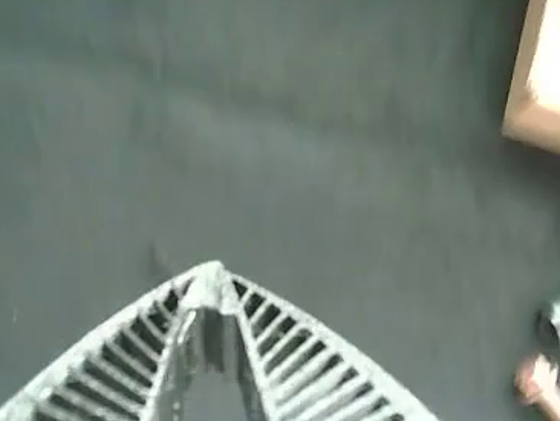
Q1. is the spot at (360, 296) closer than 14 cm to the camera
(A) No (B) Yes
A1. (A) No

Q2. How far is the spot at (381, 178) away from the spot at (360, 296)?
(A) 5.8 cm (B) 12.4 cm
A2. (A) 5.8 cm

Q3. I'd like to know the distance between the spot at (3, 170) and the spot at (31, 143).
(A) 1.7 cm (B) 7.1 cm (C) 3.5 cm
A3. (A) 1.7 cm

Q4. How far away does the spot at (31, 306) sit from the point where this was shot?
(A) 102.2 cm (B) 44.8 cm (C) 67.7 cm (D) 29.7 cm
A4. (D) 29.7 cm

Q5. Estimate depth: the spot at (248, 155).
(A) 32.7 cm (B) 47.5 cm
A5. (A) 32.7 cm

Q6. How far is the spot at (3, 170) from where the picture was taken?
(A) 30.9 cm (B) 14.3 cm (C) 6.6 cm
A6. (A) 30.9 cm

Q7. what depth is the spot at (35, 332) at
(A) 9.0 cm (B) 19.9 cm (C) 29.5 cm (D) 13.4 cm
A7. (C) 29.5 cm

